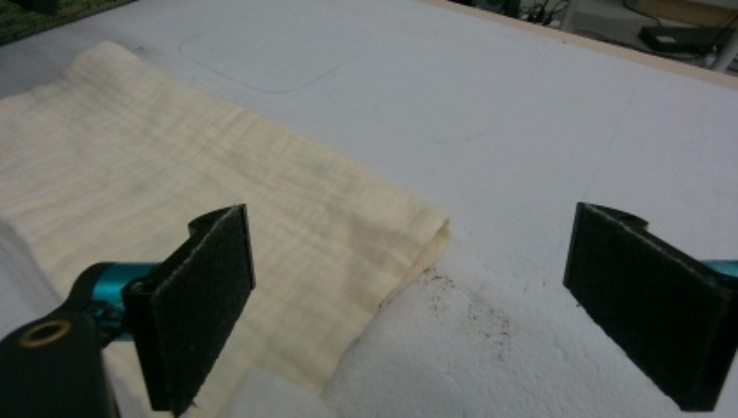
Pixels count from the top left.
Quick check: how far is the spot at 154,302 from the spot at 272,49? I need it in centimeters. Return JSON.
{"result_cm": 31.7}
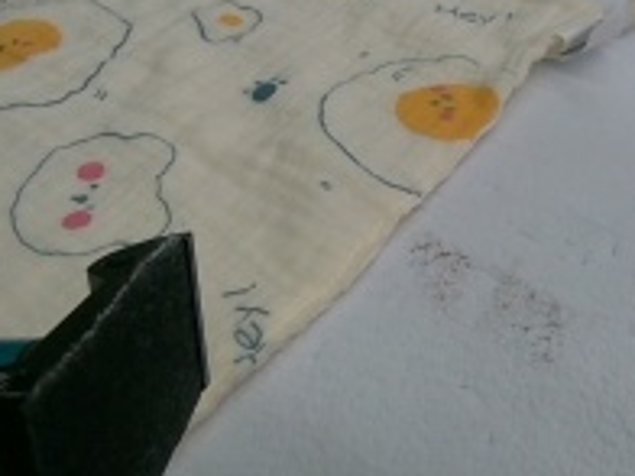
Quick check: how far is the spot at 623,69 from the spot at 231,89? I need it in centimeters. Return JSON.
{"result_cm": 14.7}
